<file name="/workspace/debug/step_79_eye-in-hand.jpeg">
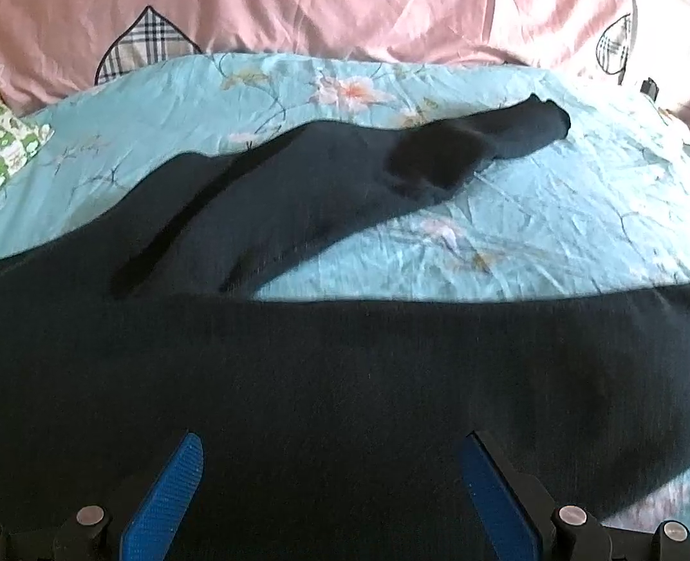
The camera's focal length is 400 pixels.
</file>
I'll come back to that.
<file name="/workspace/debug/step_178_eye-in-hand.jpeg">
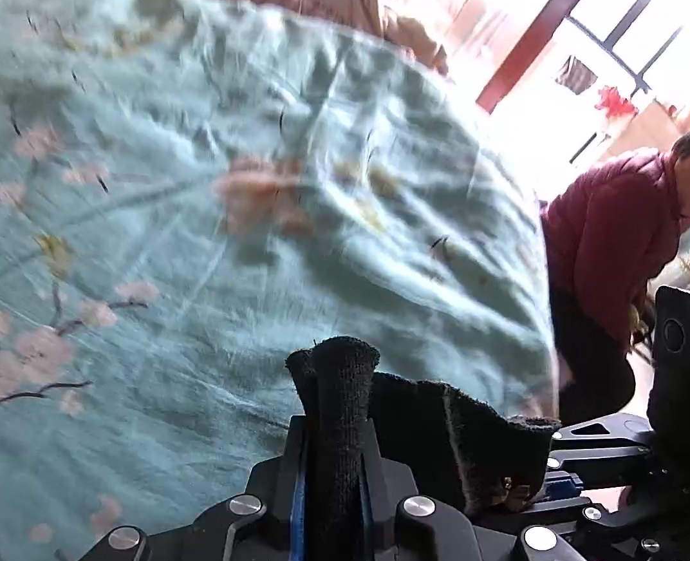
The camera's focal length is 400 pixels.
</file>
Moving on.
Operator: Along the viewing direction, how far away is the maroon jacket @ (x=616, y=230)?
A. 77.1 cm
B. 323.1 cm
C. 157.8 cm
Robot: A
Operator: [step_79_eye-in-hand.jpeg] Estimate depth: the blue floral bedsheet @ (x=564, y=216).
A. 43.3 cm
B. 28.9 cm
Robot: B
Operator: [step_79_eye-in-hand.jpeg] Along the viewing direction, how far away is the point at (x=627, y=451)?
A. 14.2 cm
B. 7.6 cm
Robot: A
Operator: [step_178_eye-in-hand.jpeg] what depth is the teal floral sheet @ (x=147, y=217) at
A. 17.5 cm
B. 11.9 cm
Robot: A
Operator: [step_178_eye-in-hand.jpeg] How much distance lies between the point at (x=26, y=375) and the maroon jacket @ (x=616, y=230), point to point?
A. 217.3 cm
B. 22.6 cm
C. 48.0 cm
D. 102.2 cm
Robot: D
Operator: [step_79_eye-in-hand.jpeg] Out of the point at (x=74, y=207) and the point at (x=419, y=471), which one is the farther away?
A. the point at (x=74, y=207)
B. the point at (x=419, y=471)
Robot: A
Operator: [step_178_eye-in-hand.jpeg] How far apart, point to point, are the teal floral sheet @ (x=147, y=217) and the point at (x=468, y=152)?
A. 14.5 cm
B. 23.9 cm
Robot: B
